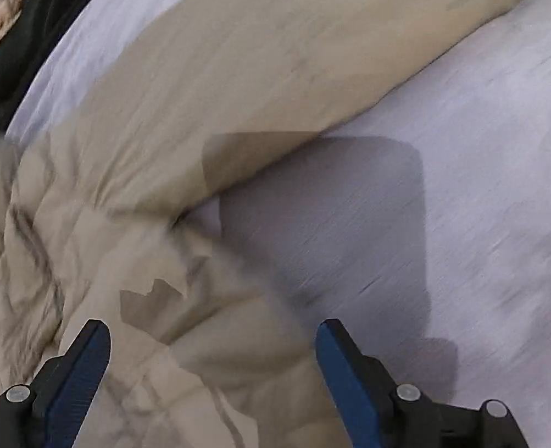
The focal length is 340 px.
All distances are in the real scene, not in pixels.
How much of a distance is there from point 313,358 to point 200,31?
0.170 m

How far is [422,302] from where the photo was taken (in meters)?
0.111

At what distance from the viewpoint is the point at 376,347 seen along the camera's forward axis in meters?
0.117

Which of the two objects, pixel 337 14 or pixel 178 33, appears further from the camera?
pixel 178 33

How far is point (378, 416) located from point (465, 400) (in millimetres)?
53

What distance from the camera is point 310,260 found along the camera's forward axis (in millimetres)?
138

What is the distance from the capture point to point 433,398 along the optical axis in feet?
0.331

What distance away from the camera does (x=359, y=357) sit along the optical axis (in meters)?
0.090

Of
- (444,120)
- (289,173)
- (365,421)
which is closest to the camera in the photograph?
(365,421)

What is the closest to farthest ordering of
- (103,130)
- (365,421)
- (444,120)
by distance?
(365,421) → (444,120) → (103,130)

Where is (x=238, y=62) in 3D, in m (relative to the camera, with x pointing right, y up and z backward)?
(-0.014, 0.074, -0.143)

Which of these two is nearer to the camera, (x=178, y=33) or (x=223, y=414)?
(x=223, y=414)

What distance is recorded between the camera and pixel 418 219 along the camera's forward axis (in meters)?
0.116

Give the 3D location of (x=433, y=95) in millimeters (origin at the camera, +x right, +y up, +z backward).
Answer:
(65, 50, -118)

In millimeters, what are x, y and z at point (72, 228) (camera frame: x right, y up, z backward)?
(-137, -2, -200)

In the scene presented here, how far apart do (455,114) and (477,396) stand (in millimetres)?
100

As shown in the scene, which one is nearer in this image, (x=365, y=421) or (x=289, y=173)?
(x=365, y=421)

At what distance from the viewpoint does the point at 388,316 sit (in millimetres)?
117

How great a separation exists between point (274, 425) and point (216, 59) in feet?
0.538

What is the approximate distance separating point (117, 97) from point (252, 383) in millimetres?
186

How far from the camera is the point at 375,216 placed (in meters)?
0.127

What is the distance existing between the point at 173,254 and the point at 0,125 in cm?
49.9

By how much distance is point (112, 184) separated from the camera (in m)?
0.175
